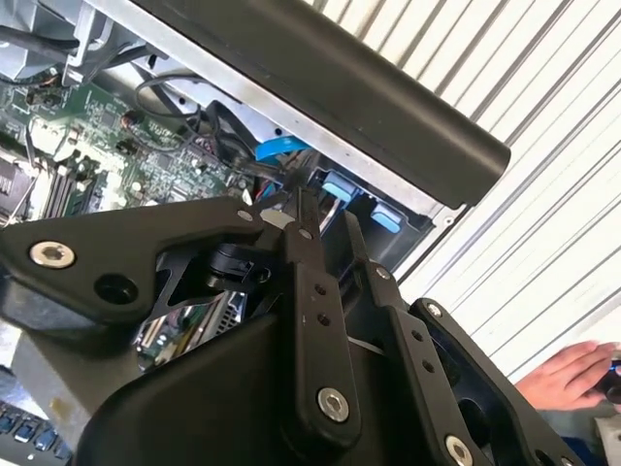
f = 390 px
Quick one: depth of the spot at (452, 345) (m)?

0.106 m.

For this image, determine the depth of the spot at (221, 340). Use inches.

Looks like 3.0 in.

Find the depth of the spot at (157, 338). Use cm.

The camera is 44.5 cm from the spot at (157, 338).

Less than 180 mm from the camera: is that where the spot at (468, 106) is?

No

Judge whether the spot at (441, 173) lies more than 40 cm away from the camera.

No

